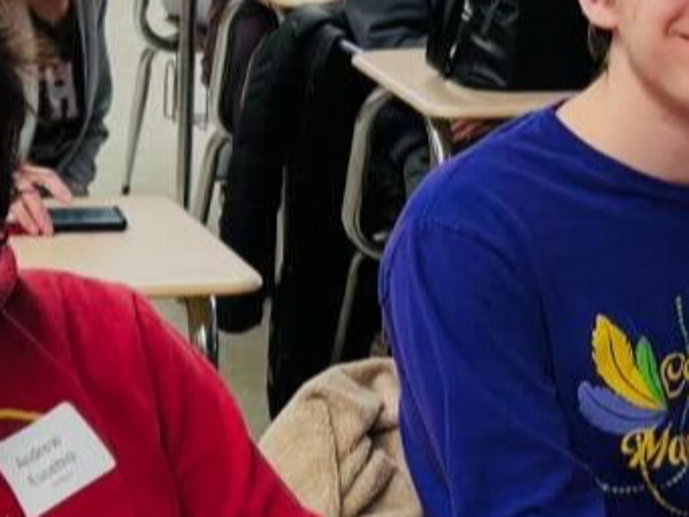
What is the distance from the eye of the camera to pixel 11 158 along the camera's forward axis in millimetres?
1918

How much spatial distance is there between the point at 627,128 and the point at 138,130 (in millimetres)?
4295

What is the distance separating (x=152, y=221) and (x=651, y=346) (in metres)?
1.44

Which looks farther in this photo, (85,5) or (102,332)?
(85,5)

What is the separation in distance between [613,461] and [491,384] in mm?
134

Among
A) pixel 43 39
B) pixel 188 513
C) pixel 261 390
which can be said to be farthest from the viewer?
pixel 261 390

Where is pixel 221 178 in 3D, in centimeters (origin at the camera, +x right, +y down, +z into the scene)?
(-24, -15, 522)

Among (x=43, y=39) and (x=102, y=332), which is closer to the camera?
(x=102, y=332)

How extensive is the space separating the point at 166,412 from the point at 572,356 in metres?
0.41

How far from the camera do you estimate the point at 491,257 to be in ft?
7.22

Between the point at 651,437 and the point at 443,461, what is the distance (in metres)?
0.17

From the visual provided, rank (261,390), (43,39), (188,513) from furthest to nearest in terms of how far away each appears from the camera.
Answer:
1. (261,390)
2. (43,39)
3. (188,513)

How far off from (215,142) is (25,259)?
1.78 m

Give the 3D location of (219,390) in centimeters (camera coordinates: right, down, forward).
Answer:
(-9, 10, 199)

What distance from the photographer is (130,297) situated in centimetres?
199

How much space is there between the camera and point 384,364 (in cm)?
242

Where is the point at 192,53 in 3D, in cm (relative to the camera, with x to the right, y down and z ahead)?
(-33, -44, 585)

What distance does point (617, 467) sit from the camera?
7.30 feet

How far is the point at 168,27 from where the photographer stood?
7539 millimetres

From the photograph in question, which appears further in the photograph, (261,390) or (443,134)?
(261,390)

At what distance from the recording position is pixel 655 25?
2.26m

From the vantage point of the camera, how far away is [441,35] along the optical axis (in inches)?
163

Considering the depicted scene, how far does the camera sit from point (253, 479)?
197cm
